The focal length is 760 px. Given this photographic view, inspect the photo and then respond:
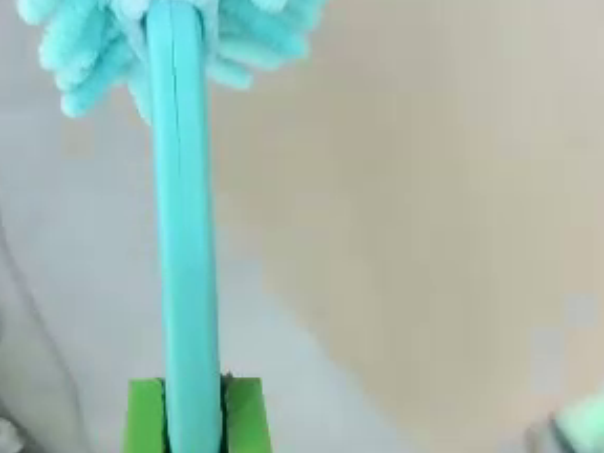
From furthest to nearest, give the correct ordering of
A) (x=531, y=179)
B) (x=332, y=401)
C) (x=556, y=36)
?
(x=332, y=401) → (x=531, y=179) → (x=556, y=36)

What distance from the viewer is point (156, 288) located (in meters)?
1.608

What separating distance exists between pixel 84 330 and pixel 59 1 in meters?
1.644

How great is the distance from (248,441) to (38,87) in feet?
4.859

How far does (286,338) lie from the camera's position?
1579 millimetres

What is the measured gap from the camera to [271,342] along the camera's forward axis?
62.46 inches

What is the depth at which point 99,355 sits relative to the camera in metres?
1.700

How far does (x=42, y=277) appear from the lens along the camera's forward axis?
1.647 m

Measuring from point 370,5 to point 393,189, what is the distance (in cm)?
12.5

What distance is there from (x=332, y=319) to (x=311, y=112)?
15.7cm

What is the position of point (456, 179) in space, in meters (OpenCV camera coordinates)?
(0.105, -0.031, 0.510)

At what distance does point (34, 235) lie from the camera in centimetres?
160.6

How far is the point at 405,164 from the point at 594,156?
130 mm

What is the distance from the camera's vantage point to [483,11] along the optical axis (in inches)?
18.28

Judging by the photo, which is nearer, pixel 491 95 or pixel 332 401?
pixel 491 95

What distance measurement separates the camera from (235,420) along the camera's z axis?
132 mm

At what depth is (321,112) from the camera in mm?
505

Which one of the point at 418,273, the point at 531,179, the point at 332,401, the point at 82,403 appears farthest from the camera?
the point at 82,403

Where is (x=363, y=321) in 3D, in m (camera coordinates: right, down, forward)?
(0.047, 0.070, 0.561)

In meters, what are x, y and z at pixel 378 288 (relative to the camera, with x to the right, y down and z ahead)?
(0.056, 0.044, 0.548)

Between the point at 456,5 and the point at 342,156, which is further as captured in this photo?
the point at 342,156

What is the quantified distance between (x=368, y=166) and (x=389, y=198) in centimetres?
2.6

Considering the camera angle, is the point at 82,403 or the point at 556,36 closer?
the point at 556,36
